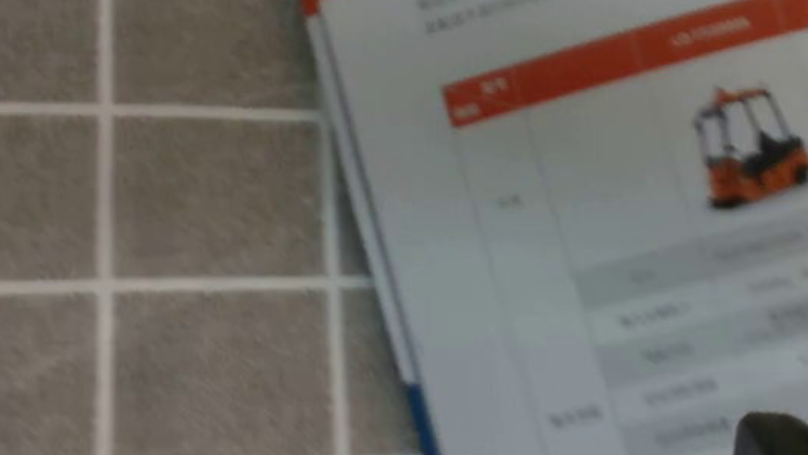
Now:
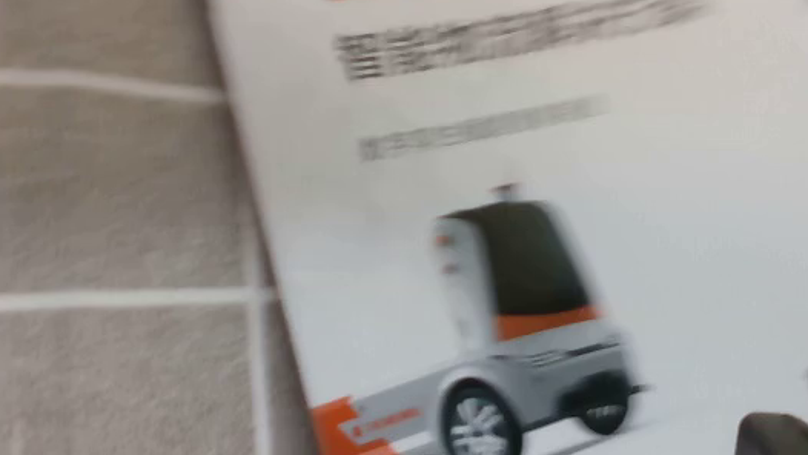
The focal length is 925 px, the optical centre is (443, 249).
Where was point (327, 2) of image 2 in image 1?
out of view
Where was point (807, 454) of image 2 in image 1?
on the gripper
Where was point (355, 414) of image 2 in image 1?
out of view
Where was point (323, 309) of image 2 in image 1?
out of view
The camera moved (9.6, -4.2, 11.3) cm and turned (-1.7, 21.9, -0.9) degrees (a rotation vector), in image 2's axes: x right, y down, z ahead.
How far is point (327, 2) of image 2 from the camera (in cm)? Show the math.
In image 1: out of view, so can't triangulate
Depth by eye ~ 21.0 cm
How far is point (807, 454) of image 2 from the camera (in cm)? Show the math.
In image 1: it moves with the camera, so can't triangulate
Depth by eye ~ 9.8 cm
